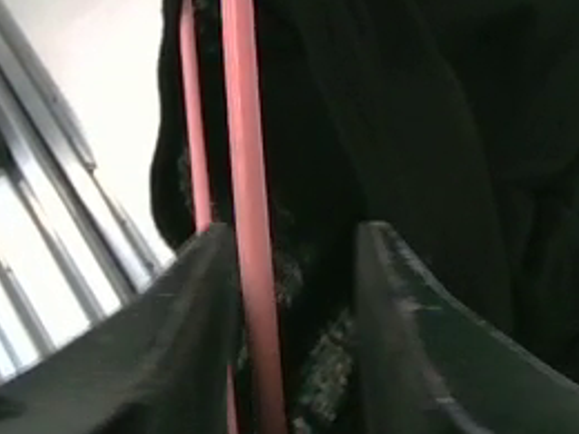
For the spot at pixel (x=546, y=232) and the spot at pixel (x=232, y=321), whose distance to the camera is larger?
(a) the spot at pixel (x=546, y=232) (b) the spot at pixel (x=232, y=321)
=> a
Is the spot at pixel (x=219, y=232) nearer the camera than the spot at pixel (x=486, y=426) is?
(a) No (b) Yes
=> a
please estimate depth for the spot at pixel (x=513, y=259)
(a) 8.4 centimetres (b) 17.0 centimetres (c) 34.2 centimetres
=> c
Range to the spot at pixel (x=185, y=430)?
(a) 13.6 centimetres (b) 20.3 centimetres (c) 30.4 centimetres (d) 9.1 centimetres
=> d
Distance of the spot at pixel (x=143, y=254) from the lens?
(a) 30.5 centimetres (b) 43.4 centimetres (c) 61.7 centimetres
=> b
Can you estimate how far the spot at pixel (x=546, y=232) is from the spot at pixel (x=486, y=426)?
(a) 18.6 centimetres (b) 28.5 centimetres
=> b
